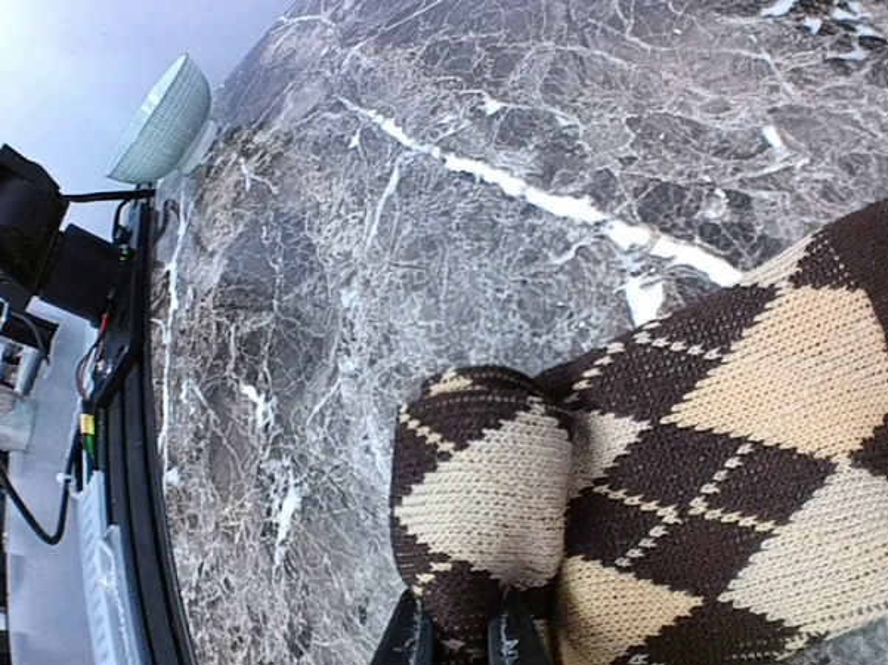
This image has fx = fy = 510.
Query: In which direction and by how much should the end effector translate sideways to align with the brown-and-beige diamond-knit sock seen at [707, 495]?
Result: Right by 1.7 inches.
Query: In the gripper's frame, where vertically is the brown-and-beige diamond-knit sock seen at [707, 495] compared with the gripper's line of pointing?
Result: Up by 1.2 inches.
